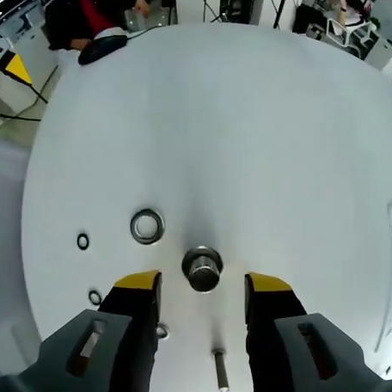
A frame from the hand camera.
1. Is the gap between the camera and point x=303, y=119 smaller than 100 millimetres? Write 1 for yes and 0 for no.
0
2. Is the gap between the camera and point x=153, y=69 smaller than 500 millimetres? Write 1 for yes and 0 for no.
1
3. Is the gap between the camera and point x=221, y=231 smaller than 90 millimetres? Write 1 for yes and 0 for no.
0
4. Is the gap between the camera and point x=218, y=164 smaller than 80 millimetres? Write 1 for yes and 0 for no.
0
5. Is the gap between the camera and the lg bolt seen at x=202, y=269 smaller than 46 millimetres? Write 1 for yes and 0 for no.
0
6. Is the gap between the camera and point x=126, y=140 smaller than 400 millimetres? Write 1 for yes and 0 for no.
1
